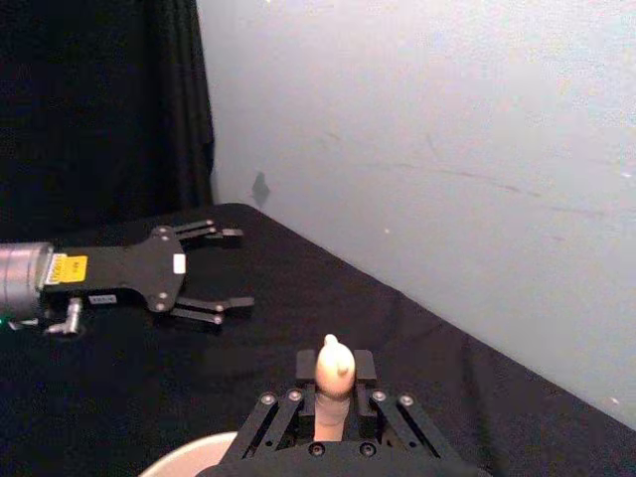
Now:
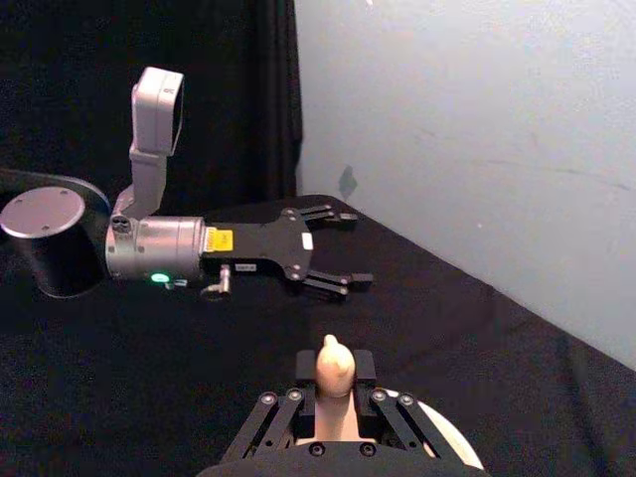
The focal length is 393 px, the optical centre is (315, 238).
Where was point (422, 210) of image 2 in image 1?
[333, 216]
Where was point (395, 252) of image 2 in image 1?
[306, 261]
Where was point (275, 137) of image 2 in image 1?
[184, 142]
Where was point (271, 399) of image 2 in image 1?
on the gripper
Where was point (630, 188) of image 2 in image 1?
[517, 190]
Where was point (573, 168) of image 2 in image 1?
[467, 171]
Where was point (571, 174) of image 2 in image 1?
[466, 177]
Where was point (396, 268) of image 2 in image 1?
[306, 278]
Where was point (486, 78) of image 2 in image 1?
[383, 79]
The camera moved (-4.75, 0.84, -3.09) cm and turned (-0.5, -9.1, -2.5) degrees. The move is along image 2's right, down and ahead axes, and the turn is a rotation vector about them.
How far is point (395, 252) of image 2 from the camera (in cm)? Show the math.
In image 1: (306, 261)
Lens distortion: small
Without the rotation = (306, 261) rotated by (0.5, 9.1, 2.5) degrees = (368, 259)
Shift in x = 368 − 395 = -27 px
Pixels from centre = 368 − 315 = 53 px
Depth = (focal length × move right − pixels from centre × move ahead) / shift = (393 × (-4.75) − 53 × (-3.09)) / (-27) = (-1866.75 − (-163.77)) / (-27) = -1702.98 / (-27) = 63.1 cm
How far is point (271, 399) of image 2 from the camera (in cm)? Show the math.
In image 1: it moves with the camera, so can't triangulate
Estimated depth ≈ 13.1 cm
